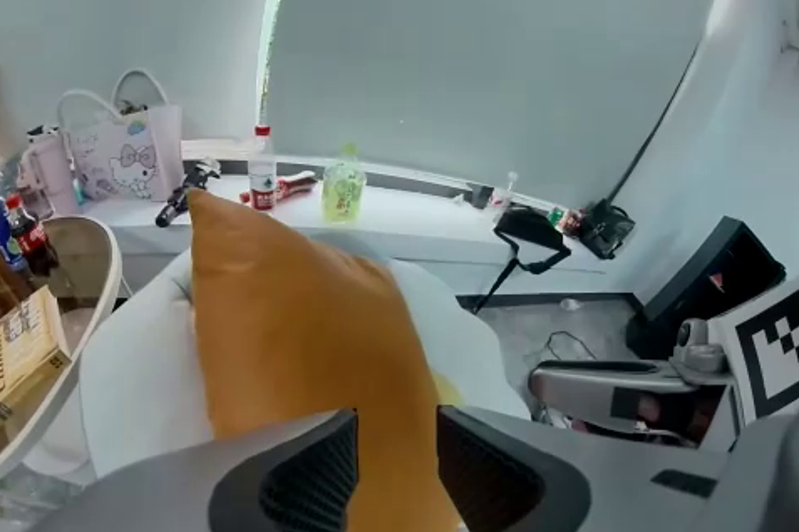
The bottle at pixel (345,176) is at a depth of 570 millimetres.
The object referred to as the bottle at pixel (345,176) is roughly 188 millimetres long.
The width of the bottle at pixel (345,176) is 104 millimetres.
